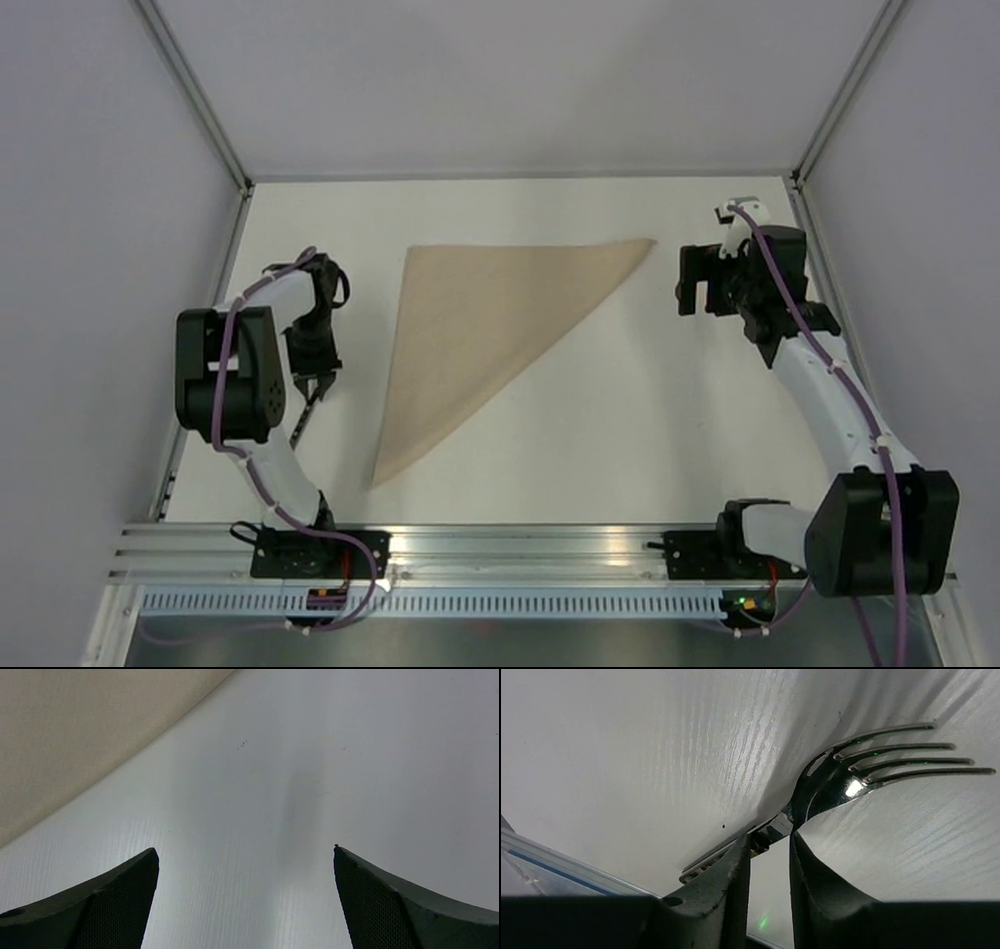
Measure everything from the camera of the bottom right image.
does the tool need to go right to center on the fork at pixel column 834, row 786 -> Yes
